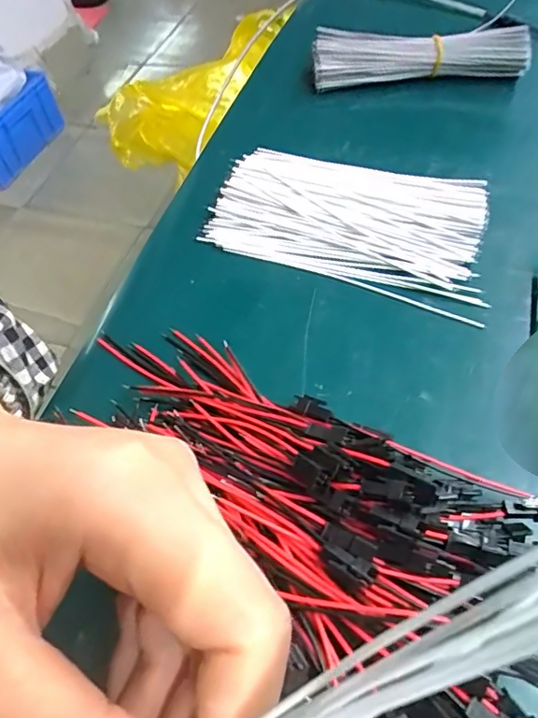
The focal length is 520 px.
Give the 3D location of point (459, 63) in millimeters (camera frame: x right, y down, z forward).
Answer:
(127, -198, 350)

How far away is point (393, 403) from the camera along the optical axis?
0.236 metres

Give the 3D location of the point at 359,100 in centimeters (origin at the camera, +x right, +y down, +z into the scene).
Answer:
(6.4, -18.3, 36.9)

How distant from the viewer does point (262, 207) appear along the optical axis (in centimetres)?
29.7

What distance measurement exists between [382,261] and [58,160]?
1573 mm

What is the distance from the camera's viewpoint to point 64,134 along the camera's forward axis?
1.617 m

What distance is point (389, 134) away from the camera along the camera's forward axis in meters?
0.391

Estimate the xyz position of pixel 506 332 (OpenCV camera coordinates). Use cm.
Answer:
(11.4, -1.3, 24.9)

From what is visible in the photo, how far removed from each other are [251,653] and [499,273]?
232mm

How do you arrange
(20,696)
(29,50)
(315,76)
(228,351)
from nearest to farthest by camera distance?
(20,696)
(228,351)
(315,76)
(29,50)

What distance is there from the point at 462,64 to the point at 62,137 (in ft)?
5.062

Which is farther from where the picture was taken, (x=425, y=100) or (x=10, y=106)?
(x=10, y=106)

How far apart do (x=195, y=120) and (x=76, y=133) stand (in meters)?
1.077

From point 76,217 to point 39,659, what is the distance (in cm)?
146.4

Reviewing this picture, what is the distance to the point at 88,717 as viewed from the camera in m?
0.104

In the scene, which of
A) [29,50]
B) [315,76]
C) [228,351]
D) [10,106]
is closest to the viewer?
[228,351]

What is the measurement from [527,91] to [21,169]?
148.9cm

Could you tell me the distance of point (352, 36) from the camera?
35.8cm

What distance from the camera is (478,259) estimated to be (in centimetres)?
27.1

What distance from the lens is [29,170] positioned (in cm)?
153.3

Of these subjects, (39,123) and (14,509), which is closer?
(14,509)

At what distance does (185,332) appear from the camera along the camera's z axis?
0.263 m

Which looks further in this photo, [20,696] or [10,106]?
[10,106]
